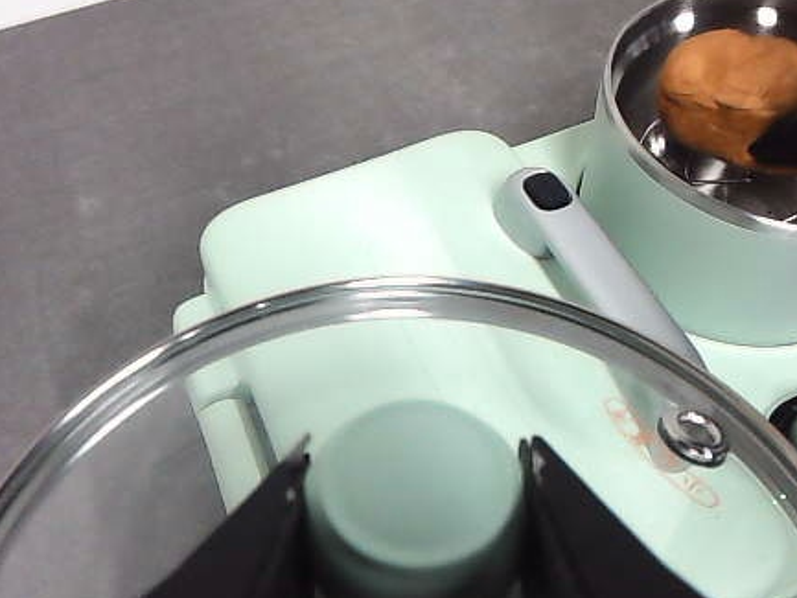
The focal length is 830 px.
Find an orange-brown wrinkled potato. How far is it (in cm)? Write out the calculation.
Pixel: (731, 81)
Endpoints: (663, 66), (790, 111)
Apparent span = sqrt((790 - 663)^2 + (111 - 66)^2) = 135 px
True span: about 6.1 cm
Depth = focal length * true span / apparent span = 830 * 6.1 / 135 = 37.5 cm
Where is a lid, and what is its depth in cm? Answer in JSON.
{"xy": [426, 591], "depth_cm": 9.9}
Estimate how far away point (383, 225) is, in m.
0.395
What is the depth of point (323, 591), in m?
0.107
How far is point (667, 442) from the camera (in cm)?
18.3
